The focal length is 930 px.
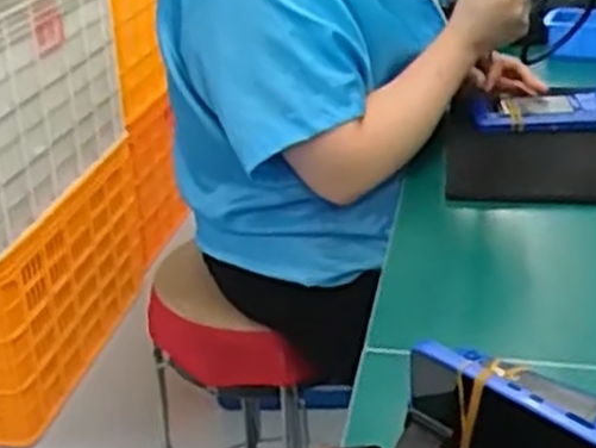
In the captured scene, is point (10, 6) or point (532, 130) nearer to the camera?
point (532, 130)

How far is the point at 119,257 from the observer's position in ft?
6.94

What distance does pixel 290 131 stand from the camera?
3.072ft

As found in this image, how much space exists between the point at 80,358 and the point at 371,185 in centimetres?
112.8

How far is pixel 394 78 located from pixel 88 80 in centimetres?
100.8

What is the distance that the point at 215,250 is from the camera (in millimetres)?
1124

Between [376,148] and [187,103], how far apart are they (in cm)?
21.7

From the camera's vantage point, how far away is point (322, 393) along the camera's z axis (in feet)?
3.92

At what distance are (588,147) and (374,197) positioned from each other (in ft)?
0.85

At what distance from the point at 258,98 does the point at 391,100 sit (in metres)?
0.15

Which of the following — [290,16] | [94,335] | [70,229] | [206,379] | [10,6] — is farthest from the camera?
[94,335]

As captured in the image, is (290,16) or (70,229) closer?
(290,16)

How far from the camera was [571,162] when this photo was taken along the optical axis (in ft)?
3.52

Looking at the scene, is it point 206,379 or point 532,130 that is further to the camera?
point 206,379

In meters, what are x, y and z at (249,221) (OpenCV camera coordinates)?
(-0.057, -0.004, 1.093)

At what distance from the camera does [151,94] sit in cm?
226.9

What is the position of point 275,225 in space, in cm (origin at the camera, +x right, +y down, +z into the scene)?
(-2.6, 0.1, 109.0)

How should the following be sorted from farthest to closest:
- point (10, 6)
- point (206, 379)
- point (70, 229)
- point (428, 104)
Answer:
1. point (70, 229)
2. point (10, 6)
3. point (206, 379)
4. point (428, 104)

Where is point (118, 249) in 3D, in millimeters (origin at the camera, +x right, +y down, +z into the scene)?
(-402, 56, 2099)

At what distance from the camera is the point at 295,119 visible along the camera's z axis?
0.93 meters

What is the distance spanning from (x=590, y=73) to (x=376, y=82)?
1.748 ft

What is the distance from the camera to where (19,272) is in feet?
5.44

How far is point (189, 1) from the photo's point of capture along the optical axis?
3.186 feet
